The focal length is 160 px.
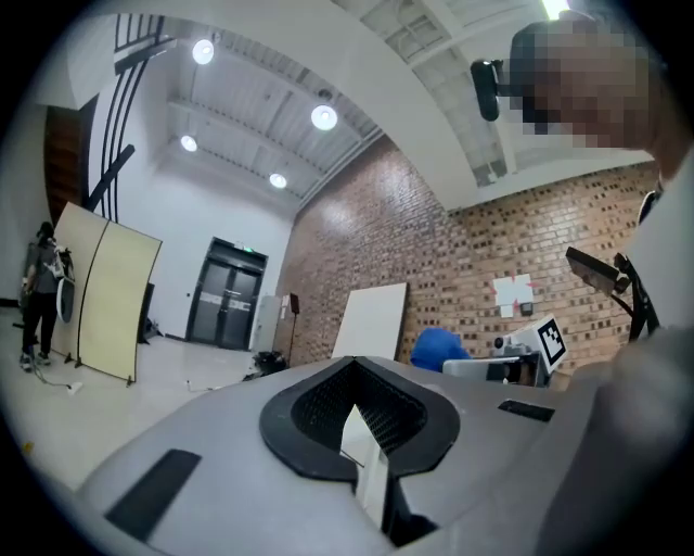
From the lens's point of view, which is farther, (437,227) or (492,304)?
(437,227)

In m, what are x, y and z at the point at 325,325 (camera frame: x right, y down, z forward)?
(-0.426, 0.818, 2.677)

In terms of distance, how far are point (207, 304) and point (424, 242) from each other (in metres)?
5.811

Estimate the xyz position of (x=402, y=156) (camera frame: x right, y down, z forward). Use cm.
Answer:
(91.5, -212.7, 247.0)

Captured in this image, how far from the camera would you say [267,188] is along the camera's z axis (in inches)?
216.32

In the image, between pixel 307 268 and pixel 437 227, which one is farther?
pixel 307 268

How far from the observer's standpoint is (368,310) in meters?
1.977

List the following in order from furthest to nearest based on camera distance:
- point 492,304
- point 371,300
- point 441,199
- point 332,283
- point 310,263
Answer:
point 310,263
point 332,283
point 371,300
point 441,199
point 492,304

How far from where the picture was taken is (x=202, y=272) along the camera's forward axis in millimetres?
4004

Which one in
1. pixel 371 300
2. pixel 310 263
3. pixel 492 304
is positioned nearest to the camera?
pixel 492 304

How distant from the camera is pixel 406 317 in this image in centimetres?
166.6

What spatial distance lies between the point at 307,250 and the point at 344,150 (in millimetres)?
3224

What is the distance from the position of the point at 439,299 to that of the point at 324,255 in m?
2.493

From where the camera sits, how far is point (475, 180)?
1.161m

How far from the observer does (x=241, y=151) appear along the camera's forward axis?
4172mm

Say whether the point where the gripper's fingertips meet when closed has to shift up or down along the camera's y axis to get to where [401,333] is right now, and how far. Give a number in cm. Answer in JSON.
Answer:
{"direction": "down", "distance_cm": 53.5}

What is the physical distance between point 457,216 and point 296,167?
18.267 ft

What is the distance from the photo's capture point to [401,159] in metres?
2.482

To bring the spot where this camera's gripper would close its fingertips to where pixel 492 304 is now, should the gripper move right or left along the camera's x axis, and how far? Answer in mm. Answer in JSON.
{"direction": "right", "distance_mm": 1153}

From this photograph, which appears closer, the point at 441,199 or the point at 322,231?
the point at 441,199

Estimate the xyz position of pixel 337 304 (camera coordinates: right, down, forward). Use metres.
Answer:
(-0.215, 0.449, 2.598)

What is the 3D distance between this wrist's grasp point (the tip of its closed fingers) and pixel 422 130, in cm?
143.2

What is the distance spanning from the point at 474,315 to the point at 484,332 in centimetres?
16.7

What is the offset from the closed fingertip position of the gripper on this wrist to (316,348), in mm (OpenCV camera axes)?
(-620, 1193, 2586)

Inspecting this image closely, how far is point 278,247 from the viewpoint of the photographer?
575.3 centimetres

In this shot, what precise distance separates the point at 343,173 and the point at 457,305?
4.414 metres

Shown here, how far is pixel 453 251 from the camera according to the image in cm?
147.6
